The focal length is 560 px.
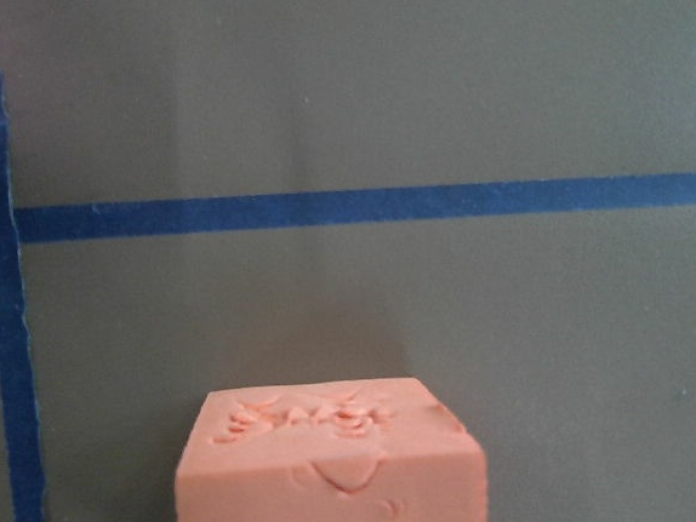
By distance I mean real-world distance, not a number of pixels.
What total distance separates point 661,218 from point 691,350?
0.146 feet

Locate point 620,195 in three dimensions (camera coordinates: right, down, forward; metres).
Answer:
(0.084, -0.020, 0.176)

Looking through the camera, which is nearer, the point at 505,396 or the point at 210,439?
the point at 210,439

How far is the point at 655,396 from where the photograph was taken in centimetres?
18.2

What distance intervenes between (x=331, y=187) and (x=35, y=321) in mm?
91

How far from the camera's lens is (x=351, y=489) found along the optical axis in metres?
0.109

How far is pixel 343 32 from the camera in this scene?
0.529ft

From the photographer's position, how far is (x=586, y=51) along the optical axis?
171 mm

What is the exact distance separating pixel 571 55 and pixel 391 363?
0.107 meters

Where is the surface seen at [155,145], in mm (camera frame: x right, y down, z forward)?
(-53, -32, 156)

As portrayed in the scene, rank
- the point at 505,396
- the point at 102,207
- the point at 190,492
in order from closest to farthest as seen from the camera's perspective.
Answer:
1. the point at 190,492
2. the point at 102,207
3. the point at 505,396

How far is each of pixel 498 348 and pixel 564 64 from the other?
87 mm

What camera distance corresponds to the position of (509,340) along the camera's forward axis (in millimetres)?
174

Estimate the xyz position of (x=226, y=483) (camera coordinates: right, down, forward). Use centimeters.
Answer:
(-2.3, 4.3, 10.6)

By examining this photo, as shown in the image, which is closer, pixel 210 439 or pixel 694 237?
pixel 210 439

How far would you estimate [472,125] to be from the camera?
0.551 ft

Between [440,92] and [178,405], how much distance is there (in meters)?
0.119

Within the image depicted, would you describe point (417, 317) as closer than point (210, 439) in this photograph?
No

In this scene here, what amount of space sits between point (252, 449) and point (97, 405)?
0.067 m

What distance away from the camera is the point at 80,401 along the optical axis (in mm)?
158

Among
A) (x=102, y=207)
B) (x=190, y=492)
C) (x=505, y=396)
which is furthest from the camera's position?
(x=505, y=396)

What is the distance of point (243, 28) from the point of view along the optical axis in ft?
0.516

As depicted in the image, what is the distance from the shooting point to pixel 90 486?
160 millimetres
